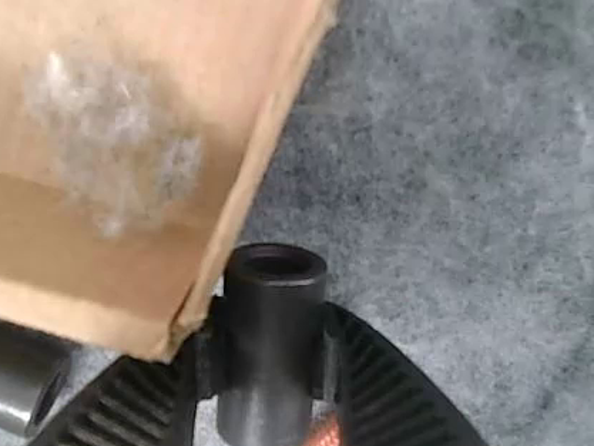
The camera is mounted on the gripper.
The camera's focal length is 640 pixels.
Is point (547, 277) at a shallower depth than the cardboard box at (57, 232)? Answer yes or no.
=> No.
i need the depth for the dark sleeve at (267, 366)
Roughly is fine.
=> 11 centimeters.
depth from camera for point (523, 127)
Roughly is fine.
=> 12 centimeters.
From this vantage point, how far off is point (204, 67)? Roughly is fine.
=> 12 centimeters.
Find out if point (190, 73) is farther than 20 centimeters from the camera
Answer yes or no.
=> No.
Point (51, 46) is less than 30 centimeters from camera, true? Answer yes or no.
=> Yes.
